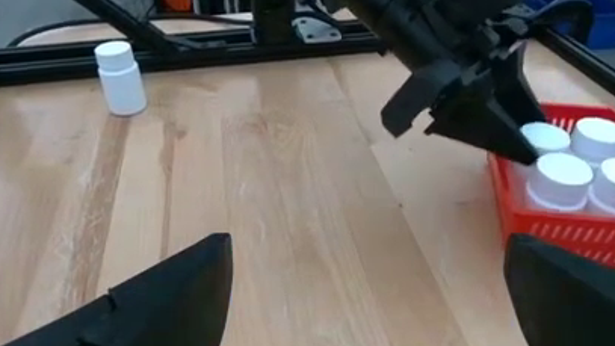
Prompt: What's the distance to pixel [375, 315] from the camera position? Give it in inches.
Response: 12.6 inches

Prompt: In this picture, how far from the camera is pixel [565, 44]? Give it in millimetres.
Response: 631 millimetres

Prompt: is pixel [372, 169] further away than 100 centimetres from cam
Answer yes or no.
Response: No

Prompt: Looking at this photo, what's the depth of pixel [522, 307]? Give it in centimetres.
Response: 9.7 centimetres

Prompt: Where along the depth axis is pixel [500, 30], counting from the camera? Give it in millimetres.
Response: 377 millimetres

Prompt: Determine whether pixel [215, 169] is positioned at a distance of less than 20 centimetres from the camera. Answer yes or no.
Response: No

